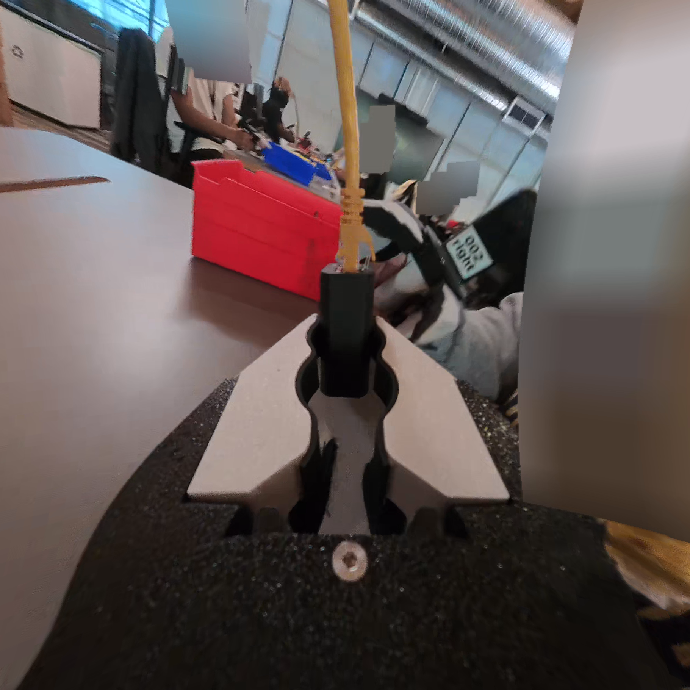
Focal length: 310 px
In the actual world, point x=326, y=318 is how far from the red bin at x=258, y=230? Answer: 293 mm
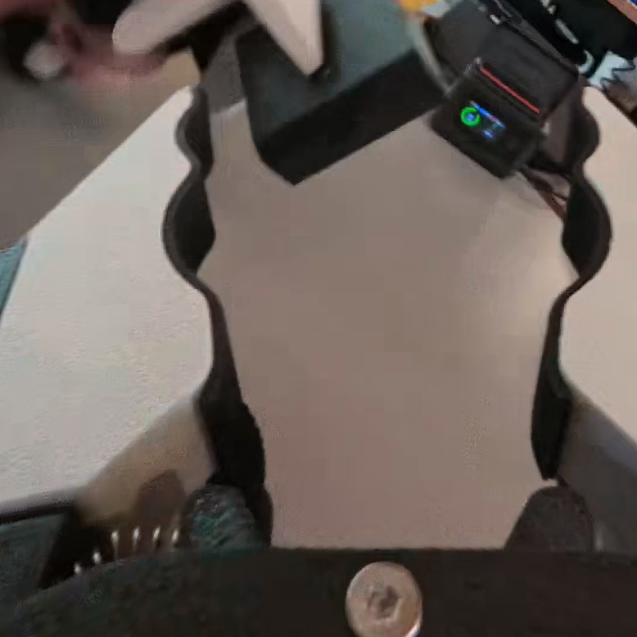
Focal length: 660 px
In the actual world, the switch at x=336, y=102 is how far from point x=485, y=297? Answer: 216 mm
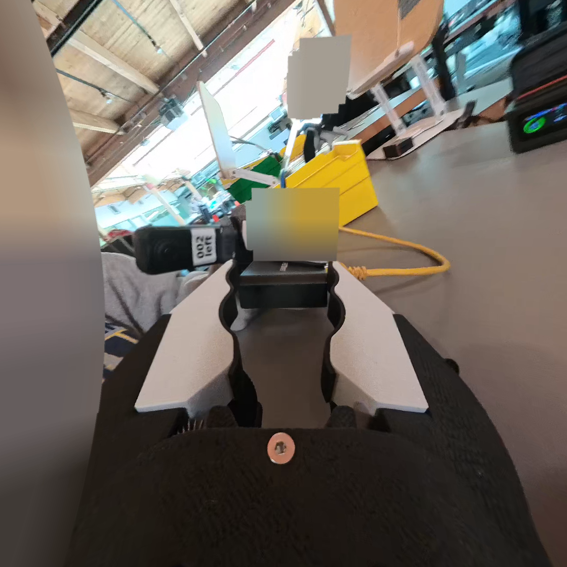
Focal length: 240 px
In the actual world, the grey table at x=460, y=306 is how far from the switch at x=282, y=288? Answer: 138 mm
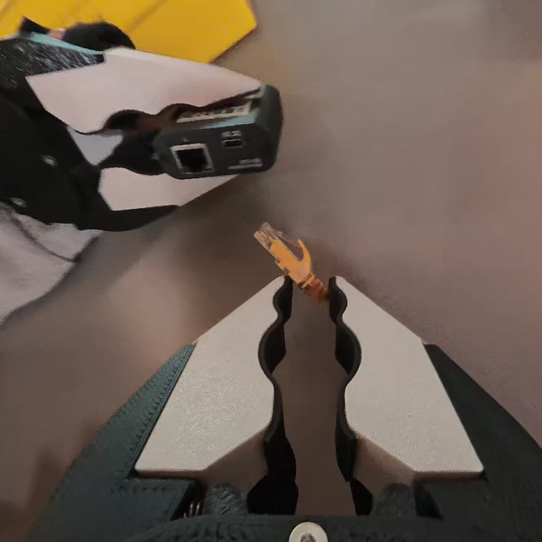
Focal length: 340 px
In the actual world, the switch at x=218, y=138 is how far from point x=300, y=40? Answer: 153 mm
